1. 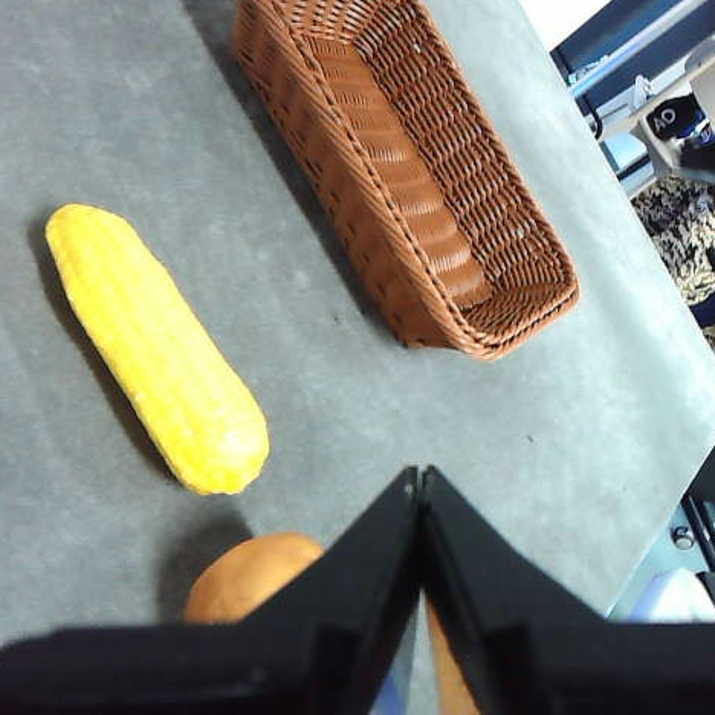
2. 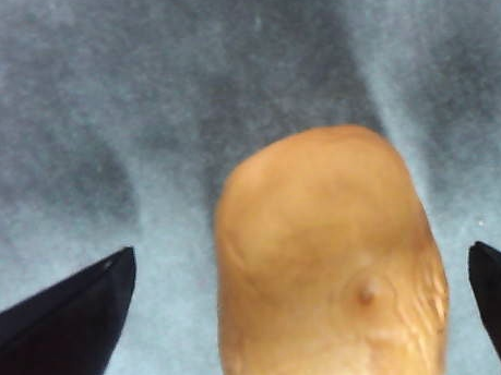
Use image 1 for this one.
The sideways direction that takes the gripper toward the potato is left.
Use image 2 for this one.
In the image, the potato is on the right.
